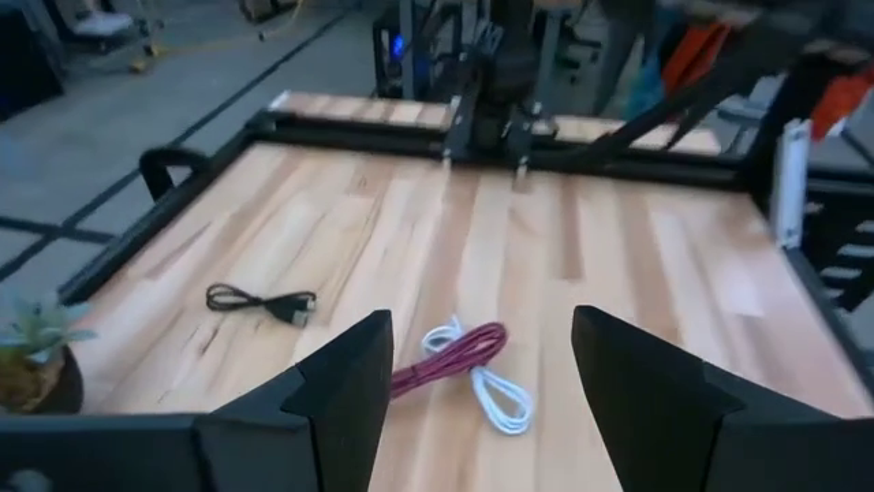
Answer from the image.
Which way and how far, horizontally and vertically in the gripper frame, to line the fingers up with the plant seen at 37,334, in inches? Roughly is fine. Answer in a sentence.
The alignment correction needed for the plant seen at 37,334 in the gripper's frame is 11 in to the left and 4 in down.

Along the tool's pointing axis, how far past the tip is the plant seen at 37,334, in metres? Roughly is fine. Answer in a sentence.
The forward offset of the plant seen at 37,334 from the gripper's fingertips along the gripper's pointing direction is 0.16 m.

